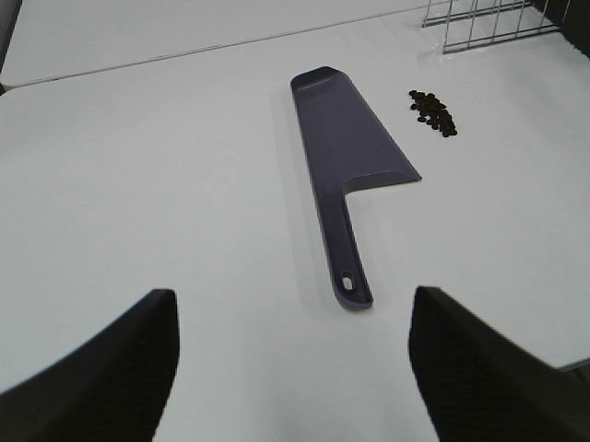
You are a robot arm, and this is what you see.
true distance the point at x=426, y=19 to the point at x=454, y=365: 71 centimeters
true distance the point at x=76, y=87 to the point at x=493, y=133: 56 centimeters
true distance the point at x=351, y=290 to the point at x=283, y=178: 16 centimeters
the point at x=76, y=87 camera depth: 66 centimeters
